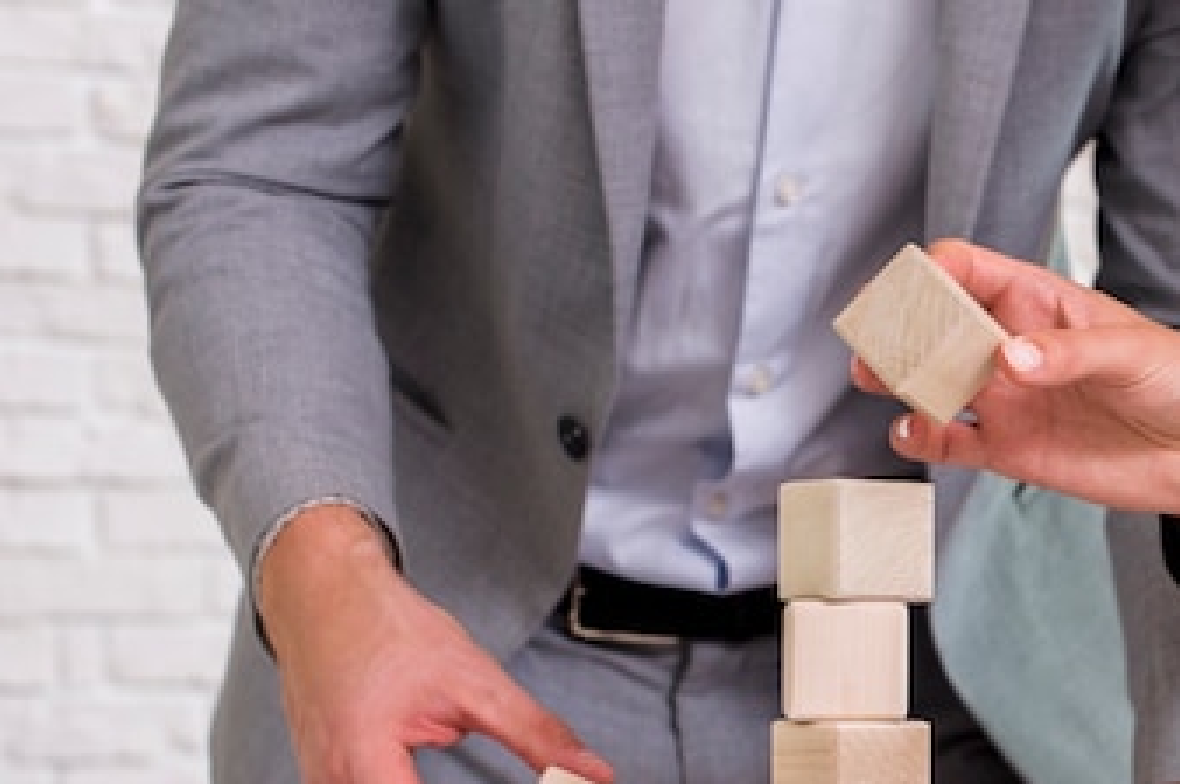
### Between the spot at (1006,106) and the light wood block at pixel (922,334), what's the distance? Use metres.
0.39

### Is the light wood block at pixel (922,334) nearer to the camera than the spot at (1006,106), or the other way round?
light wood block at pixel (922,334)

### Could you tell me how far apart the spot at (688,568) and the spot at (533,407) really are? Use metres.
0.10

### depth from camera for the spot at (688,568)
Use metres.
1.87

